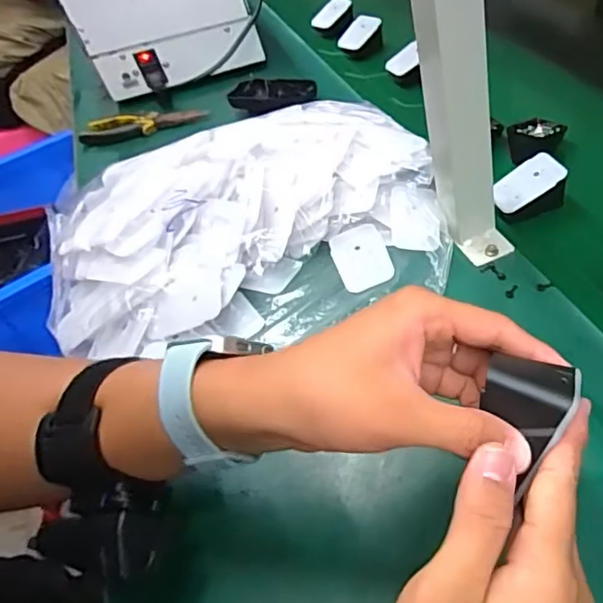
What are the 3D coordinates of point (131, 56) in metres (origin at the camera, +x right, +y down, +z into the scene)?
(-0.215, -0.331, 0.819)

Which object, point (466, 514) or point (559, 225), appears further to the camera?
point (559, 225)

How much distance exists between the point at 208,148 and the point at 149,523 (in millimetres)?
359

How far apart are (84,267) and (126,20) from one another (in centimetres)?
42.5

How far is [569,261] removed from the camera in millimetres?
448

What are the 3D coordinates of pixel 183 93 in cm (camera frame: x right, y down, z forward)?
(-14.7, -28.0, 80.5)

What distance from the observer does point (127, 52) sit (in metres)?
0.815

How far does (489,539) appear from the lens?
21.0cm

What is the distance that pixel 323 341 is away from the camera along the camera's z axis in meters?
0.278

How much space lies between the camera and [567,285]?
0.427 metres

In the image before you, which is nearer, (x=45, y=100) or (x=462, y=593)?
(x=462, y=593)

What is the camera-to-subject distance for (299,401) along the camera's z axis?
26.3cm

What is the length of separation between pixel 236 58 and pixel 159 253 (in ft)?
1.460

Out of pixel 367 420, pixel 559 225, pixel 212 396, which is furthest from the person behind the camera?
pixel 559 225

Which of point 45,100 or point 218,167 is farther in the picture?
point 45,100

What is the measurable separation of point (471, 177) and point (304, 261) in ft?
0.543

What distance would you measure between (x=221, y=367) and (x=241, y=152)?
307 millimetres

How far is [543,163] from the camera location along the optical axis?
0.486 m

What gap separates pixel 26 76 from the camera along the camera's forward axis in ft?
4.738

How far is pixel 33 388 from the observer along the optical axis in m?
0.385

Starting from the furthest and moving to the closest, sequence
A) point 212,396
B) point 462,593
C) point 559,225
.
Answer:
point 559,225 → point 212,396 → point 462,593

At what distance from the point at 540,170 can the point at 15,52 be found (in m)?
1.335

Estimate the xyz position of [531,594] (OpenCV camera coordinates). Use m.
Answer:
(0.082, 0.103, 0.201)
